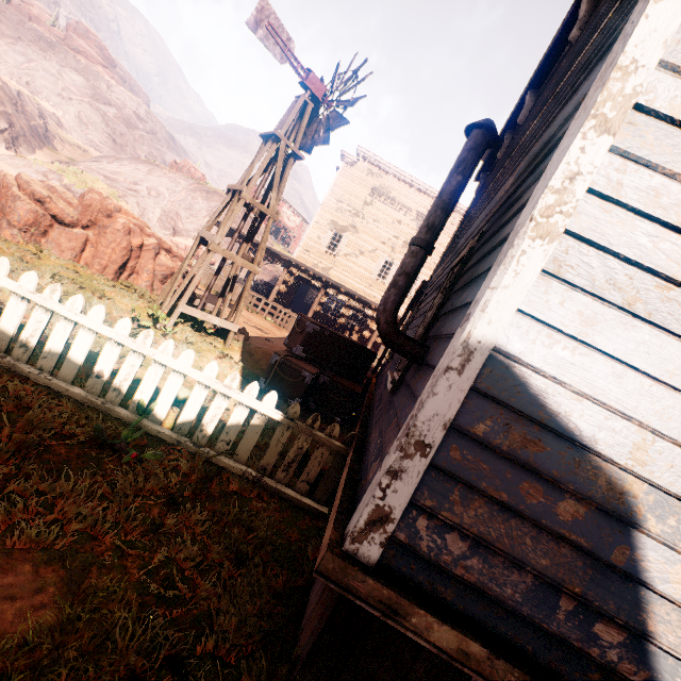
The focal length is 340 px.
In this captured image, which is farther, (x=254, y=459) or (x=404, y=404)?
(x=254, y=459)

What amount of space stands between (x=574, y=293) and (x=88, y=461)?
3.85m

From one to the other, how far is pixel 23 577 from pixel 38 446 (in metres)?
1.29

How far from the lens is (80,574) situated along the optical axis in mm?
2086

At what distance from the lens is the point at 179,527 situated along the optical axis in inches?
113

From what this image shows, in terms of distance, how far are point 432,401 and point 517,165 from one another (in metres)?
2.94

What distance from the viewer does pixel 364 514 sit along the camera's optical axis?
1.70 m

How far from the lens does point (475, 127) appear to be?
2.67 meters

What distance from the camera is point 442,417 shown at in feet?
5.42

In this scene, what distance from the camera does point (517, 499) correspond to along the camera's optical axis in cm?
163

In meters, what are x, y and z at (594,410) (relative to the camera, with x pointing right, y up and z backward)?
(1.19, -0.33, -1.60)

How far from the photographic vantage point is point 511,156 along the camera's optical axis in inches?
176

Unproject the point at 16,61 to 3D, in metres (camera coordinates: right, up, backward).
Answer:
(-47.46, 40.91, -49.88)

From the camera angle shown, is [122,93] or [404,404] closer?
[404,404]

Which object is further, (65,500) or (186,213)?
(186,213)

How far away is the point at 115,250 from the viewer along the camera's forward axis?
931cm

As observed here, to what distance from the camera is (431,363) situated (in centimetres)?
213

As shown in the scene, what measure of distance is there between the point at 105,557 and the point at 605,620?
2.90m

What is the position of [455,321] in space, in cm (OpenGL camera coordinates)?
(72, 12, -212)

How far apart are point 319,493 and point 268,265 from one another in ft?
121

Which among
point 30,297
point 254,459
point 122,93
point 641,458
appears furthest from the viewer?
point 122,93

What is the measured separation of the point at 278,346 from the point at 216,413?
9.60 m

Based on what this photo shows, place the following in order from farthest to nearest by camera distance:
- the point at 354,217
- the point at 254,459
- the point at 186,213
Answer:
the point at 186,213 > the point at 354,217 > the point at 254,459
